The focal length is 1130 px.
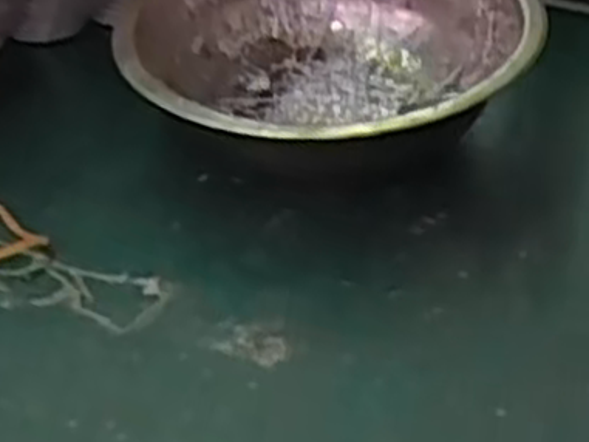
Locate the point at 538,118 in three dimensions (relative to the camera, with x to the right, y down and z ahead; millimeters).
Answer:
(82, -34, 375)

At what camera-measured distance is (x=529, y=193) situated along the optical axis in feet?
1.115

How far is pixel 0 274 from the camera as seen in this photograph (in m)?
0.310

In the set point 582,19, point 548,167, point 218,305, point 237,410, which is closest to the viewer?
point 237,410

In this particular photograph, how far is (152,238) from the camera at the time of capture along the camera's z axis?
0.322m

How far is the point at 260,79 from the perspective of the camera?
0.388m

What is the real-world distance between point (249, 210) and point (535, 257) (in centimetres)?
8.3

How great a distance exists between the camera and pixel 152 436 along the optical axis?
26.1 centimetres

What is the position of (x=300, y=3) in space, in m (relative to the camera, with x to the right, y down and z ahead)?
(0.002, -0.077, 0.399)

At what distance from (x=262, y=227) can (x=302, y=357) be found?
5.5 centimetres

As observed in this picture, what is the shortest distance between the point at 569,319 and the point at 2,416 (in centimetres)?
14.1

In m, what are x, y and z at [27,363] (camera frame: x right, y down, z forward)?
(-0.065, 0.035, 0.282)

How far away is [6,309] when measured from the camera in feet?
0.979

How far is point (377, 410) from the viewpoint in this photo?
0.265 m

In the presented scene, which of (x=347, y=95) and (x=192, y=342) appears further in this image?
(x=347, y=95)

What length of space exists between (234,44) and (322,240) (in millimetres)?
104

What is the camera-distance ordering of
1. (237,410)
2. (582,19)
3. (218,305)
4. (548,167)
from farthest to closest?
(582,19)
(548,167)
(218,305)
(237,410)

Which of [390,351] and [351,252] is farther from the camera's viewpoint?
[351,252]

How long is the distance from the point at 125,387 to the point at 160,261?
0.047 m

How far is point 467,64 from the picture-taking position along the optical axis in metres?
0.374

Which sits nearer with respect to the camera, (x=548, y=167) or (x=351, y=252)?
(x=351, y=252)

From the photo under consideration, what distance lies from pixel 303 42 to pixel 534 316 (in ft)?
0.501

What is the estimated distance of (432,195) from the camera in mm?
333
